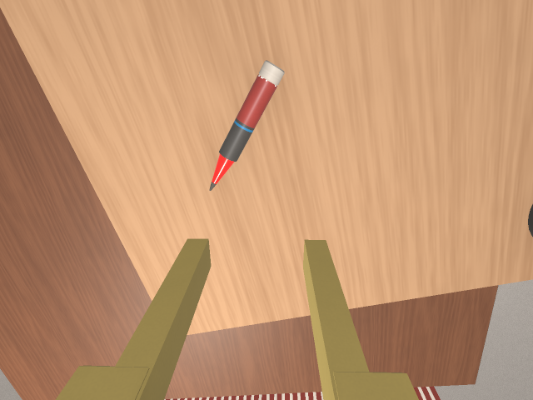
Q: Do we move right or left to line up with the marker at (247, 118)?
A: Left.
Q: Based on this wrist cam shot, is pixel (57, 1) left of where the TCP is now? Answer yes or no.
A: Yes.
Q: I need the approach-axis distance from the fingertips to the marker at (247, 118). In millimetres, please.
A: Roughly 92 mm.
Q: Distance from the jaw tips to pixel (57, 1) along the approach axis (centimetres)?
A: Roughly 10.9 cm.
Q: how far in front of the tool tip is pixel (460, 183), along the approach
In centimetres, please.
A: Roughly 10.9 cm.
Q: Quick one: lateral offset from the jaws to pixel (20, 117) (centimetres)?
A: Left: 21.7 cm.
